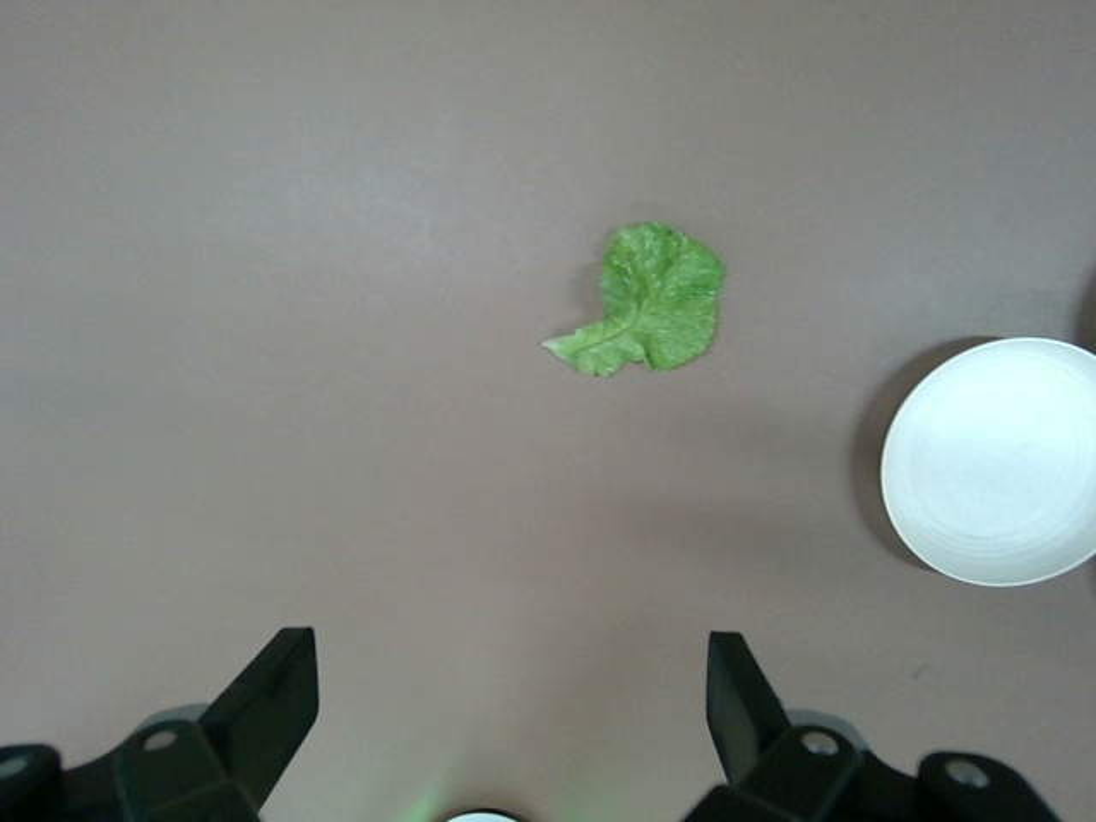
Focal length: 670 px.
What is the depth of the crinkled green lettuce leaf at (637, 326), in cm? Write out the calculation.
Physical size ~ 14.2 cm
Edges: (606, 376), (693, 241)
Size in pixels = sqrt((693 - 606)**2 + (376 - 241)**2) = 161 px
Depth = focal length * physical size / size in pixels = 670 * 14.2 / 161 = 59.1 cm
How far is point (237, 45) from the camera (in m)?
0.59
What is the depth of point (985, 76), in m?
0.56
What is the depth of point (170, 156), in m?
0.61
